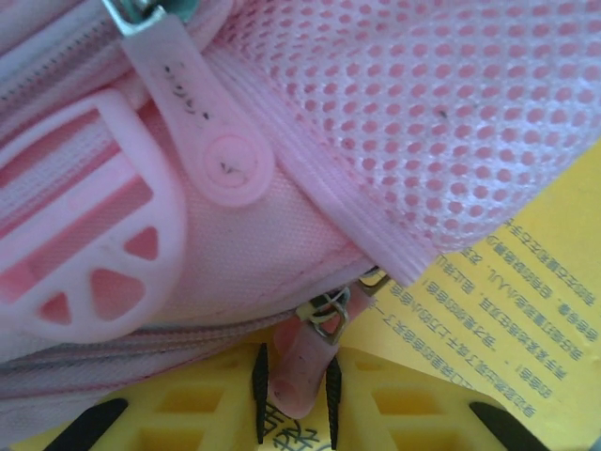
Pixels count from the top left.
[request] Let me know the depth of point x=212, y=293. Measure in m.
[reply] approximately 0.066 m
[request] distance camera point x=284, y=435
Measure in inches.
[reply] approximately 4.0 in
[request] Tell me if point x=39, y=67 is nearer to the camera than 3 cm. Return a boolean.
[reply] false
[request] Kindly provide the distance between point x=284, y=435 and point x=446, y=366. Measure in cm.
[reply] approximately 5.0 cm
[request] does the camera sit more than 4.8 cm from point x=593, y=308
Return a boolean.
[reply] true
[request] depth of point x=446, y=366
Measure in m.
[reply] approximately 0.105 m
